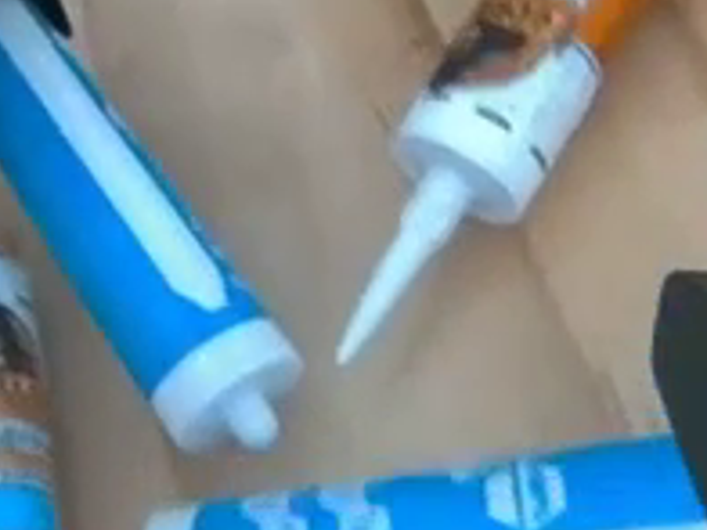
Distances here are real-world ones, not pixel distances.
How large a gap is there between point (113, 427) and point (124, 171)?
10.3 cm

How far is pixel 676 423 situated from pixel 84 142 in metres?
0.27

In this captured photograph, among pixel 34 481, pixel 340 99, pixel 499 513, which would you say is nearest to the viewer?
pixel 499 513

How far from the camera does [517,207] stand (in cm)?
37.0

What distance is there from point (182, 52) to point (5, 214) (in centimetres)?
10.0

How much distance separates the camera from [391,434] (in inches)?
15.15

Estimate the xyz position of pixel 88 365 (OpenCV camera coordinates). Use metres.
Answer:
(-0.098, 0.037, 0.426)

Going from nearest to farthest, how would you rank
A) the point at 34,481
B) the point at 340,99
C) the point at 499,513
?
1. the point at 499,513
2. the point at 34,481
3. the point at 340,99

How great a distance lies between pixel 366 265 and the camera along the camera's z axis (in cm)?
41.3

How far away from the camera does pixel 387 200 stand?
0.42 m

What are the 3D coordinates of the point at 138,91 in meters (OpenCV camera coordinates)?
(-0.090, -0.072, 0.477)

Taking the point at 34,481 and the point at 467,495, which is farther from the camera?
the point at 34,481

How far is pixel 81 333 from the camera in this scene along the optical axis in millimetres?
432

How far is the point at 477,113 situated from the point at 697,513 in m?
0.13

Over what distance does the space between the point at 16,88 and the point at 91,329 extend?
110 mm

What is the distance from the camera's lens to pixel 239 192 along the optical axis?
0.44 m

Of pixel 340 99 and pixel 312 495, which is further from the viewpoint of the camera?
pixel 340 99

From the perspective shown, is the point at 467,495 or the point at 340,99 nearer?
the point at 467,495

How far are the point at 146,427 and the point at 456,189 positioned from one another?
13.5 cm

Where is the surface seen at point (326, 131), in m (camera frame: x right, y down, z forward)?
(-0.011, -0.050, 0.441)

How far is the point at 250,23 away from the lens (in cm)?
47.6

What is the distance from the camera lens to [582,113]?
38.4cm

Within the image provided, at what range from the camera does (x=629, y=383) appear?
0.37 meters
